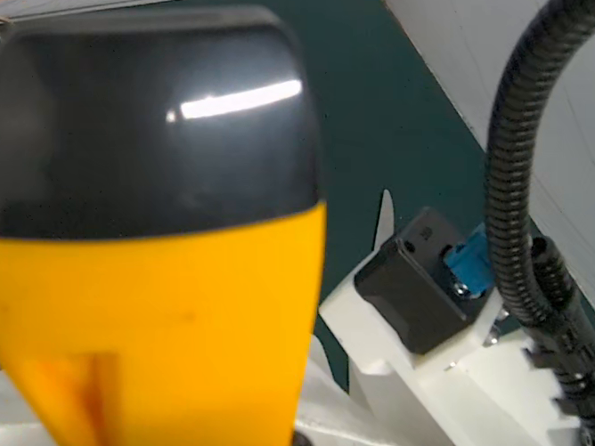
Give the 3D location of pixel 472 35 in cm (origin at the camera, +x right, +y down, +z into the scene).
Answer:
(19.9, -21.1, 73.5)

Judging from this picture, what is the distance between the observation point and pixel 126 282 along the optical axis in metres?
0.060

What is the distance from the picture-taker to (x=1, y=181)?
0.181 feet

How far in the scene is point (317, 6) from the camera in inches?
27.14

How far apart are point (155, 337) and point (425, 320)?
0.488 ft

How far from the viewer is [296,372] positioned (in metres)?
0.076

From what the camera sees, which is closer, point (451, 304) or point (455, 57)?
point (451, 304)

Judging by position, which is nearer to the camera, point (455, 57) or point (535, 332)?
point (535, 332)

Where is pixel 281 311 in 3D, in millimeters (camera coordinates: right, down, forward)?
(-2, 9, 69)

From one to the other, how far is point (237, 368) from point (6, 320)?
0.085 feet

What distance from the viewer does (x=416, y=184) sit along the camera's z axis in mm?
634

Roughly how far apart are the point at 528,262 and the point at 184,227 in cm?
11.3

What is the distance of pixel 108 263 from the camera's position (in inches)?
2.32

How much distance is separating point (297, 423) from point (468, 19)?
1.984 ft

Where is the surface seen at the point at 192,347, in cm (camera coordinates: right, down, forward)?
(-1.2, 1.2, 6.6)

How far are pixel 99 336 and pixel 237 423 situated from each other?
0.021m

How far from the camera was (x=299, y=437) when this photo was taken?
0.318 feet

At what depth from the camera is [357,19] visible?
0.709 meters

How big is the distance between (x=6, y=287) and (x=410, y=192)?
1.918 feet

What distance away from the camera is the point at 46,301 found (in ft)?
0.195
